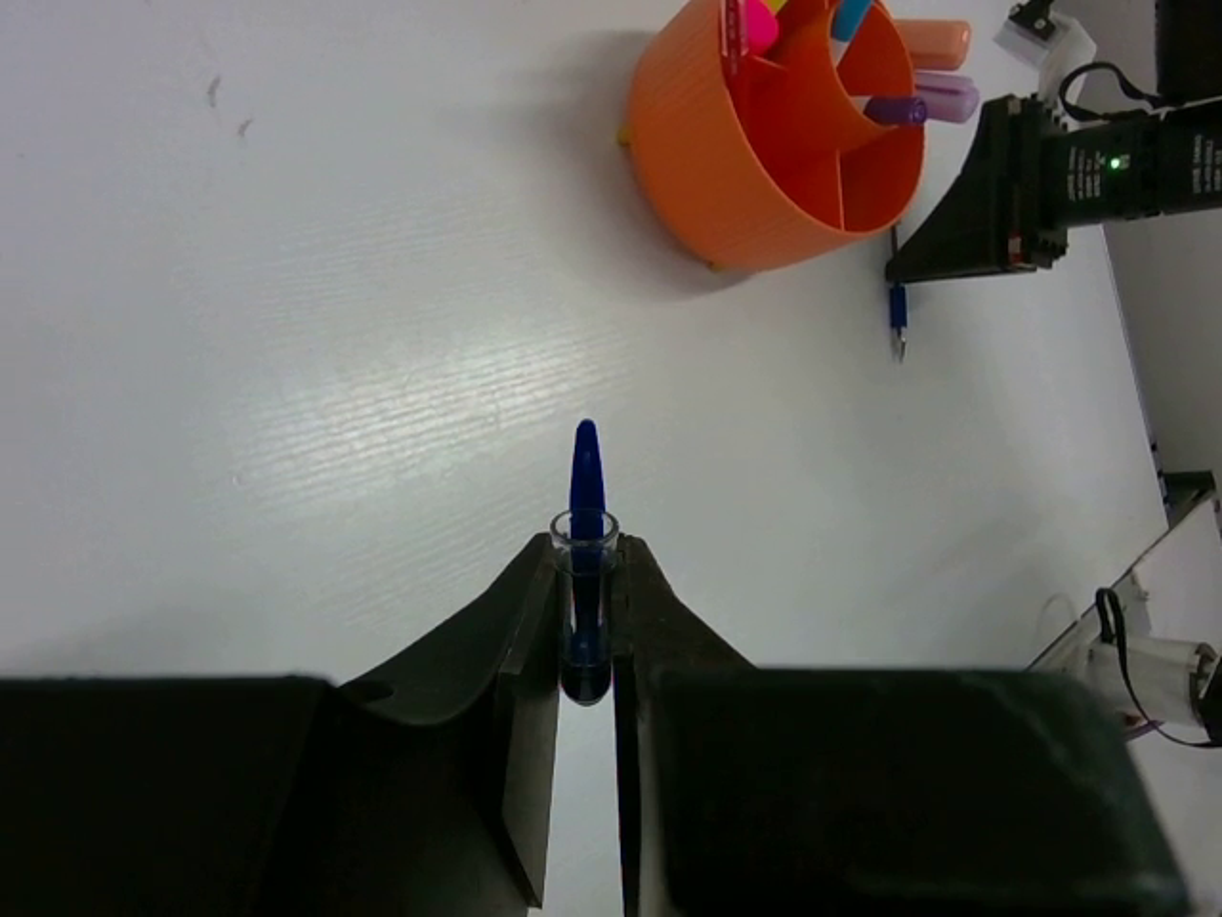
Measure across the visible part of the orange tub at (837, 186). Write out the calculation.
True span: about 16.5 cm
Edges: (627, 135), (923, 135)
Span in pixels = 923 - 627 = 296 px
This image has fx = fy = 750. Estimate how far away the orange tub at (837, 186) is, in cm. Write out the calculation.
Distance = focal length * true span / span in pixels = 750 * 16.5 / 296 = 41.8 cm
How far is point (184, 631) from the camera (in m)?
0.28
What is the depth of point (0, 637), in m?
0.25
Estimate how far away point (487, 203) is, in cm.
36.4
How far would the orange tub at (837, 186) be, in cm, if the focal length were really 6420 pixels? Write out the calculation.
Distance = focal length * true span / span in pixels = 6420 * 16.5 / 296 = 357.9 cm
